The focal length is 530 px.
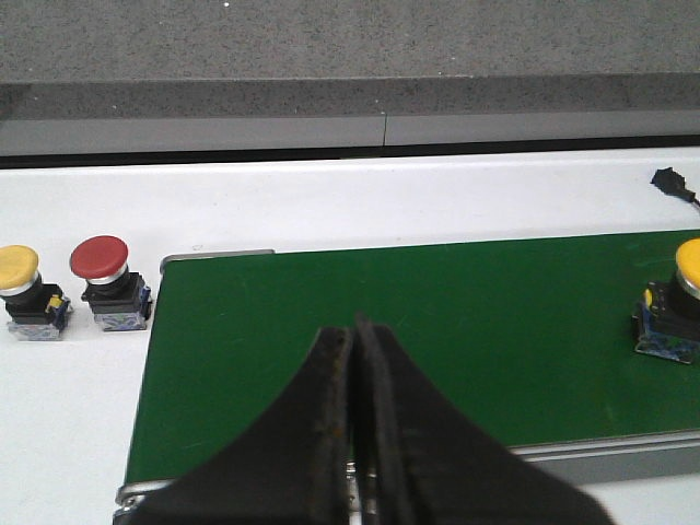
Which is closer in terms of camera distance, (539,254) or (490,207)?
(539,254)

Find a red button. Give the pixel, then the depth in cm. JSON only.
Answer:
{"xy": [107, 284], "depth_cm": 37.5}

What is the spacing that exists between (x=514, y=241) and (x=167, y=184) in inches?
13.18

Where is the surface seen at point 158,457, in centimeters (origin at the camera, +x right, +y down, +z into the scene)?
(-10.2, 11.6, 28.5)

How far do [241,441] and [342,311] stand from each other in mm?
283

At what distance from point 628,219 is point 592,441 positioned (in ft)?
0.912

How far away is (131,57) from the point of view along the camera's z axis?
19.92 inches

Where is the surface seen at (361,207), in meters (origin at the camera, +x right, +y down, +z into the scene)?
(0.010, -0.030, 0.517)

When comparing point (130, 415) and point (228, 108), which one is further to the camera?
point (228, 108)

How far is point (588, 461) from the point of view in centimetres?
31.2

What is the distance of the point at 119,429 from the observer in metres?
0.362

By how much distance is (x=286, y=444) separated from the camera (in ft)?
0.230

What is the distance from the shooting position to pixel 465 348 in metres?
0.336

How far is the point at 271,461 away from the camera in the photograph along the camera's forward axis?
2.59 inches

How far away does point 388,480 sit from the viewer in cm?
7.3

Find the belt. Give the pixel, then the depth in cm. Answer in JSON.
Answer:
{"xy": [438, 328], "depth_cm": 34.5}

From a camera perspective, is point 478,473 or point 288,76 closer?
point 478,473

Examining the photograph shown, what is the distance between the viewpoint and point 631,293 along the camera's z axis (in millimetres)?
368
